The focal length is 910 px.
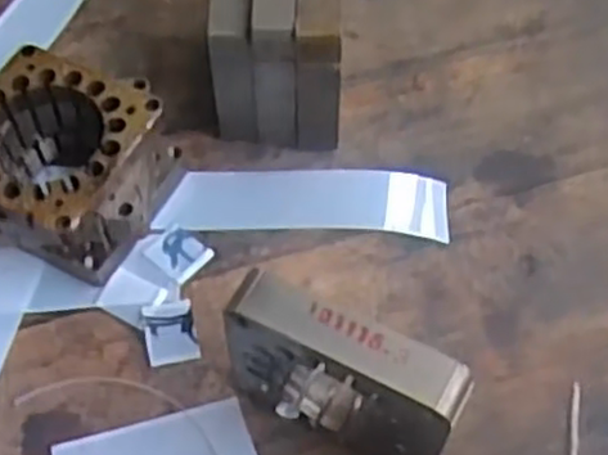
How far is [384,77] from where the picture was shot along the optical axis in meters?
0.404

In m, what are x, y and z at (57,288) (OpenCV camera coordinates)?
(-0.095, 0.024, 0.351)

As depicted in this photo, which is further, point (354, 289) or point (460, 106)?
point (460, 106)

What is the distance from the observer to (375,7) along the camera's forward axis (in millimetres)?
423

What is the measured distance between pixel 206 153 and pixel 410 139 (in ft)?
0.284

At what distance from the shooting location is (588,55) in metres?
0.410

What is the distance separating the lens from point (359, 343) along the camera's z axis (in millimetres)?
259

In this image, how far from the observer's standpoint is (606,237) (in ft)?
1.190

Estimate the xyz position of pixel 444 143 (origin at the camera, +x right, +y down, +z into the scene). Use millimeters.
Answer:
(59, -35, 388)

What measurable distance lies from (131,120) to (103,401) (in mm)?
104

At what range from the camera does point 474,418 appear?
328 mm

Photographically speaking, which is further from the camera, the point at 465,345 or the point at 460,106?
the point at 460,106

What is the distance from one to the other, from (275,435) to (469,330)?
8.3 centimetres

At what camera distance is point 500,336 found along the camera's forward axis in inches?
13.48

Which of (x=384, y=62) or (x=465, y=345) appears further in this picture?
(x=384, y=62)

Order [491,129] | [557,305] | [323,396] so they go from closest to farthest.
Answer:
1. [323,396]
2. [557,305]
3. [491,129]

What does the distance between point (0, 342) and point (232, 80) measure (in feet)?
0.430

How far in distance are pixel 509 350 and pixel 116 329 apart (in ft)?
0.485

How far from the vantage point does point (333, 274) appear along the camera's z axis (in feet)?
1.165

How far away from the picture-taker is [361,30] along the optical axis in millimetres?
415

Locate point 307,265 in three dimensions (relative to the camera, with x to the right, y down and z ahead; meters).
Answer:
(0.002, 0.015, 0.357)

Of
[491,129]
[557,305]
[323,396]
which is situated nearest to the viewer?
[323,396]
